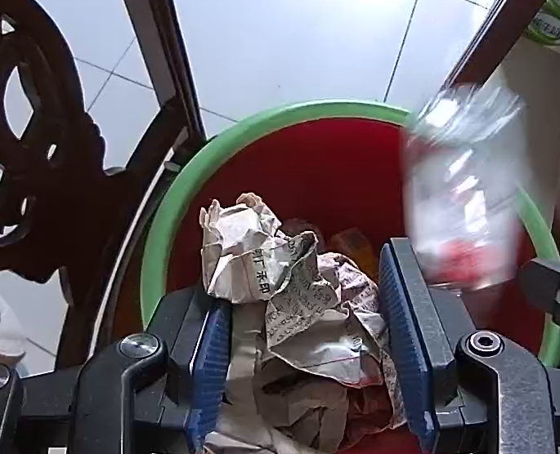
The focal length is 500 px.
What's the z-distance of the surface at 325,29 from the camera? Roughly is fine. 1.12 m from the camera.
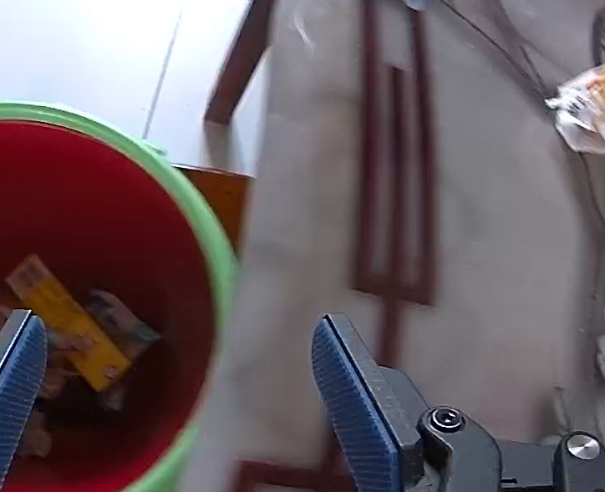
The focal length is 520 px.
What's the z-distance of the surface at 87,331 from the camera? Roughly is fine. 0.38 m from the camera.
